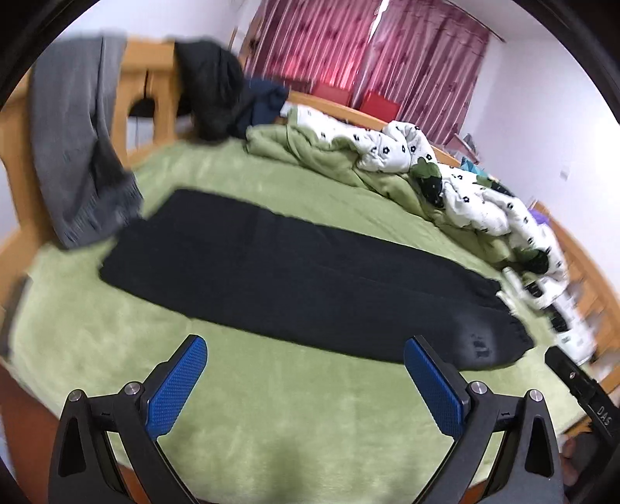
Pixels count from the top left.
> If I'm looking through this camera, how far away is point (x=285, y=223)? No need to be exact.
Approx. 0.47 m.
> How far is point (x=123, y=376) from me, looking through this camera? No need to be exact.
Approx. 0.18 m.
> Let me know the depth of point (x=247, y=406). No need to be exact.
Approx. 0.21 m.
> I need to know: is point (x=284, y=286) nearer the camera than point (x=277, y=344) is?
Nope.
